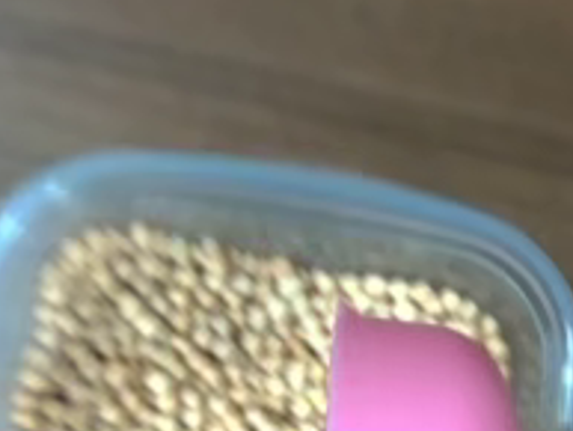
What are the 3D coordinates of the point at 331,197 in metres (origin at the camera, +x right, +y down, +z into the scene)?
(0.012, -0.004, 0.254)

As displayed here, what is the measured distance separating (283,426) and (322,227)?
5.8 cm

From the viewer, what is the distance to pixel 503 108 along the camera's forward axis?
34.2 cm

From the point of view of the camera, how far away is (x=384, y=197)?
0.253 metres

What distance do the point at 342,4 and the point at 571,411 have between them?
179 mm

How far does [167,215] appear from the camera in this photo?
0.868 ft

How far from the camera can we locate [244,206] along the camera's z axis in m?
0.259

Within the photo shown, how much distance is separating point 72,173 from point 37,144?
88 mm

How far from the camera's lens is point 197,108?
0.341 m

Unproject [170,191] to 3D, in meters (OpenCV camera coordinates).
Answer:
(-0.030, -0.006, 0.257)

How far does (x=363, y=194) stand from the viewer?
25.4 centimetres

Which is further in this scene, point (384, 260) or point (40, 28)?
point (40, 28)

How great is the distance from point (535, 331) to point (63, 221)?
0.419 ft

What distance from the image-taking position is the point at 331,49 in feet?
1.142

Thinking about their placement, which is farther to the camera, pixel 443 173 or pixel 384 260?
pixel 443 173

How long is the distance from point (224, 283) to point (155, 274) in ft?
0.064

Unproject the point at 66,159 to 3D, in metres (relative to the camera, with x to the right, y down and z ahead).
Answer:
(-0.074, -0.018, 0.335)

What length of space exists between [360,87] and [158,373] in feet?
0.429

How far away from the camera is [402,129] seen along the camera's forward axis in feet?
1.112

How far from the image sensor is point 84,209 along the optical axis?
0.257m
